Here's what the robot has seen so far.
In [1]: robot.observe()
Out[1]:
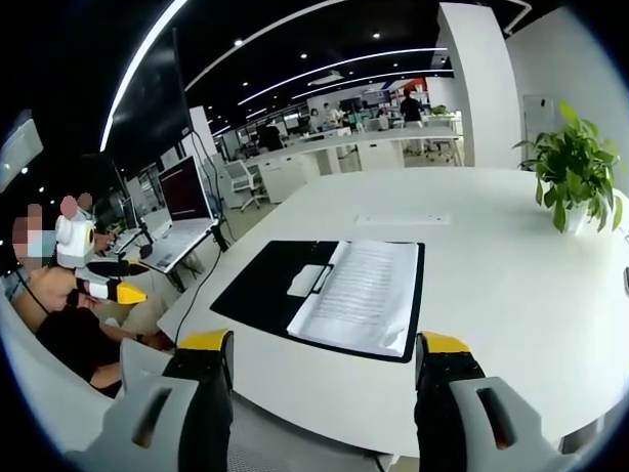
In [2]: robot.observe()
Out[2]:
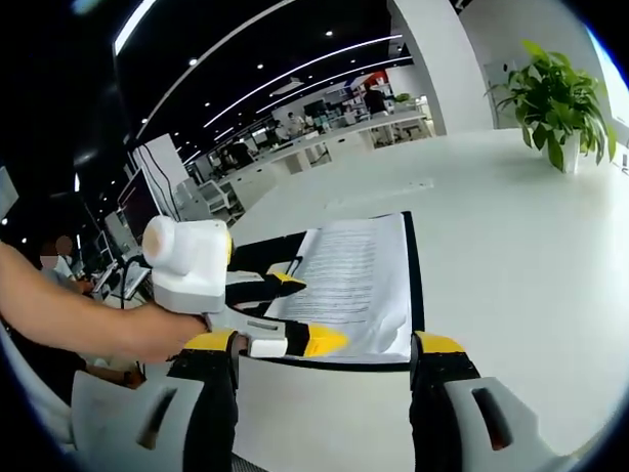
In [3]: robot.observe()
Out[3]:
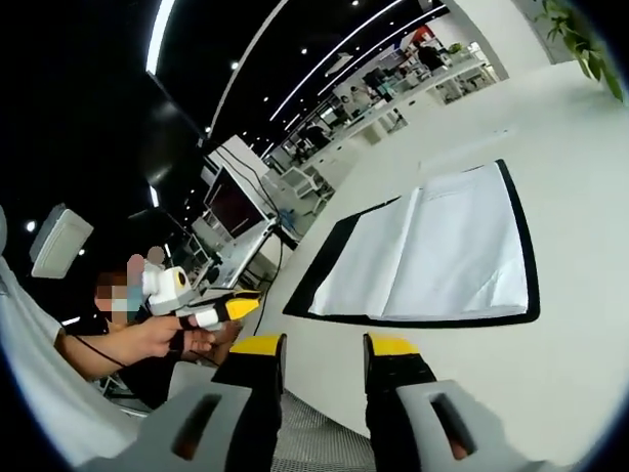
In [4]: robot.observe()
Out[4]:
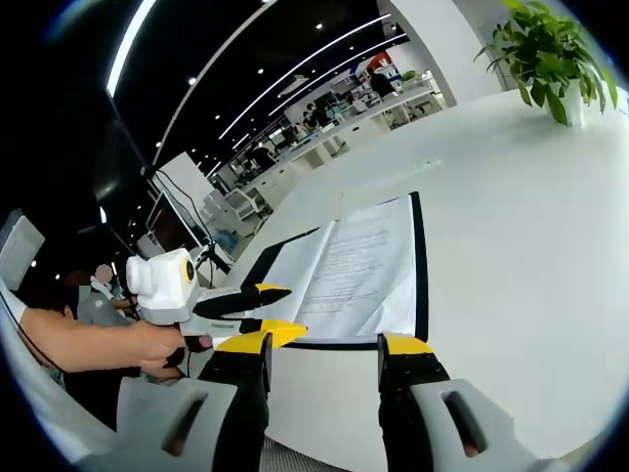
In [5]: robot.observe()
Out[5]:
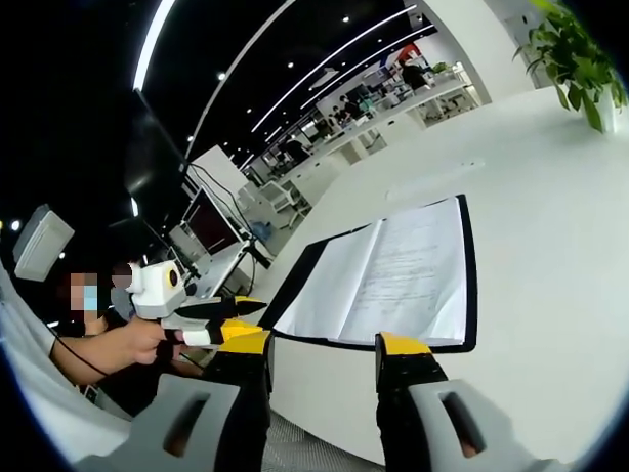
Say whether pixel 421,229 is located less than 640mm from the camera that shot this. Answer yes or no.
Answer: Yes.
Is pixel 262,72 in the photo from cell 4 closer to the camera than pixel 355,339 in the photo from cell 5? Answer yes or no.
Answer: No.
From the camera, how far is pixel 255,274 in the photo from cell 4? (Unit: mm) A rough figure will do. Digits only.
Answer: 580
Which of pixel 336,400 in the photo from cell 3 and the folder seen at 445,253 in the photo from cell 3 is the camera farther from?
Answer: folder seen at 445,253 in the photo from cell 3
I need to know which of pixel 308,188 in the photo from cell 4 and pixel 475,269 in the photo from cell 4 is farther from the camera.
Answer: pixel 308,188 in the photo from cell 4
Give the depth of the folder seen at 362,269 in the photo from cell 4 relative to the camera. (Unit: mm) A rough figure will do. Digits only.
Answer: 323
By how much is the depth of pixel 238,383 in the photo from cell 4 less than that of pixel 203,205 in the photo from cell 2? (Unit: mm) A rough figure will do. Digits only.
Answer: 3216
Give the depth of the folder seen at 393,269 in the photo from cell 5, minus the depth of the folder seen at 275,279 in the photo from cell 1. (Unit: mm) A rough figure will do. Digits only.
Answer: -203
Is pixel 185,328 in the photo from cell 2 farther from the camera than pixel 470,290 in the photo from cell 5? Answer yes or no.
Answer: No.
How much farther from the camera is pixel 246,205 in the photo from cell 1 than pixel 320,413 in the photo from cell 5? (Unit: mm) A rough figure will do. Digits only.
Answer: 3284
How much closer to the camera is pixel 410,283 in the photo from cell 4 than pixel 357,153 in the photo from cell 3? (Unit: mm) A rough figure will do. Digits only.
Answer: 2385
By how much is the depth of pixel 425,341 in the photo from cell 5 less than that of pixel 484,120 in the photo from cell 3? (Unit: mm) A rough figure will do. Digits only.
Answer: 204
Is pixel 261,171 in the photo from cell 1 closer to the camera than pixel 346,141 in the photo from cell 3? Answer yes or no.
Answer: No.
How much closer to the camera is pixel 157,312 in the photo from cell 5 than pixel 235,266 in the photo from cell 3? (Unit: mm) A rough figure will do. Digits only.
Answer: 432
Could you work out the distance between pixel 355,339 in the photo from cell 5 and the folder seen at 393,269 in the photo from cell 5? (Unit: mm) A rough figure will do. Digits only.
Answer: 134
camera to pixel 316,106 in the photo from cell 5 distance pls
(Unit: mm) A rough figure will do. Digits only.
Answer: 5354
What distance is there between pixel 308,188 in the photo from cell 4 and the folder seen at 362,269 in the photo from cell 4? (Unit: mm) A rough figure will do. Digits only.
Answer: 701
